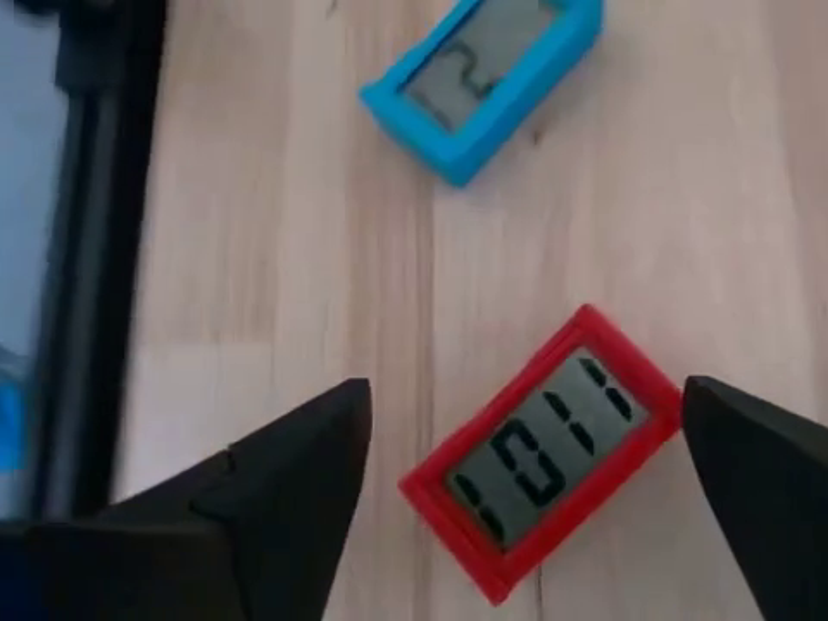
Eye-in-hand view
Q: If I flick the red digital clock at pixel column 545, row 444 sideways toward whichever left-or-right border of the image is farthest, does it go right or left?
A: left
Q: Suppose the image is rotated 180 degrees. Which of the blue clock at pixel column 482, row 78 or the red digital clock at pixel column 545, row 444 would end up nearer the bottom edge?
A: the blue clock
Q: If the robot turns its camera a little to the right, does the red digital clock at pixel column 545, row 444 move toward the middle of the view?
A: yes
